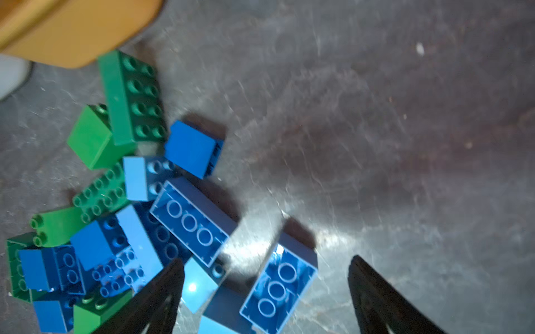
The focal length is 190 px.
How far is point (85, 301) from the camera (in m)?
0.17
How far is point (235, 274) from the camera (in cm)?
16.9
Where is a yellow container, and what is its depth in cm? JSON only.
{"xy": [60, 32], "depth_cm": 13.0}
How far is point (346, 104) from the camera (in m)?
0.13
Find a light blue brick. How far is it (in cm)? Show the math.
Pixel: (147, 172)
Edges: (148, 157), (148, 200)
Span in pixels = 200 - 157 = 43 px
Real span ≈ 3.2 cm
Depth = focal length · real span / span in pixels = 190 · 3.2 / 43 = 14.1 cm
